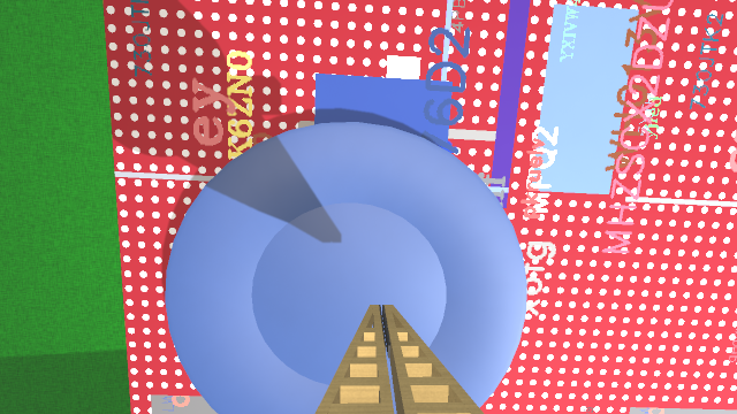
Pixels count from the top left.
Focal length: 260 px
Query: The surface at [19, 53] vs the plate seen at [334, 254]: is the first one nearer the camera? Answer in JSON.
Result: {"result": false}
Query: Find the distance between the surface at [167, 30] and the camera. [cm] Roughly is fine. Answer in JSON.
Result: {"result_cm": 17}
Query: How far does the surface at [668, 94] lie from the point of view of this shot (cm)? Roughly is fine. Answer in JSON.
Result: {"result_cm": 18}
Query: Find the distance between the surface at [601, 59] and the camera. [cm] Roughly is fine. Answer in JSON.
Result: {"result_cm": 17}
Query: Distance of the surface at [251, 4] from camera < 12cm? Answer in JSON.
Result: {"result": false}
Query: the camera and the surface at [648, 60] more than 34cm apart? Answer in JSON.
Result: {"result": false}
